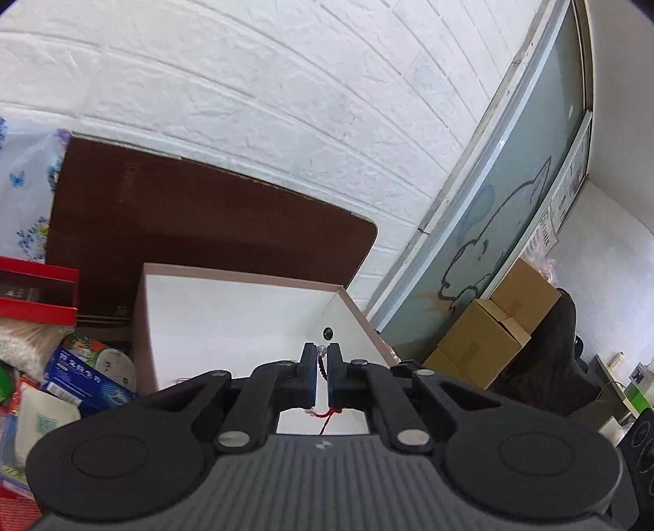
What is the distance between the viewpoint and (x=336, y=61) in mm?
329

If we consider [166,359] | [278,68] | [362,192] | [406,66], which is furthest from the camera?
[362,192]

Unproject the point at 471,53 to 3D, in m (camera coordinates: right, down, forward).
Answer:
(0.298, -0.447, 0.431)

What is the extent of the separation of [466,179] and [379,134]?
0.328 m

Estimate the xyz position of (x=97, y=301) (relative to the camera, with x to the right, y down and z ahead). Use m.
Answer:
(-0.284, 0.031, 0.306)

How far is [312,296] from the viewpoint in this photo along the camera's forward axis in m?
0.459

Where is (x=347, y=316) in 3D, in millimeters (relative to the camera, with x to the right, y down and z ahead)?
(38, 60, 461)

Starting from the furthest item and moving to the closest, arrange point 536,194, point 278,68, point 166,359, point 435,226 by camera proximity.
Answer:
point 536,194
point 435,226
point 166,359
point 278,68

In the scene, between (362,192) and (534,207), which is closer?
(362,192)

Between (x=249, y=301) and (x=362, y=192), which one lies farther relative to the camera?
(x=362, y=192)

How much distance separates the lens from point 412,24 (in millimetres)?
336

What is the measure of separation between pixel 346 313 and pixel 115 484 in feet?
1.416

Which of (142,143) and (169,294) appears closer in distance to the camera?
(142,143)

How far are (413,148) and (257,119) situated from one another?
0.321 metres

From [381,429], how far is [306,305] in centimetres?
40.2

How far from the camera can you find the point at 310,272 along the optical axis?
49.6 centimetres

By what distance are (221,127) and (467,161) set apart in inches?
22.09

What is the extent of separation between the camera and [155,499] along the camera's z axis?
0.039 m

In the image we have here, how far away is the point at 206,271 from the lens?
0.334 metres

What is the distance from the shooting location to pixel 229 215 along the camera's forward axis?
35.2 cm

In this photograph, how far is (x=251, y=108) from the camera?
1.043 ft

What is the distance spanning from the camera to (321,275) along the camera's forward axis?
1.685 feet

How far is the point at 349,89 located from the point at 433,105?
0.207 metres
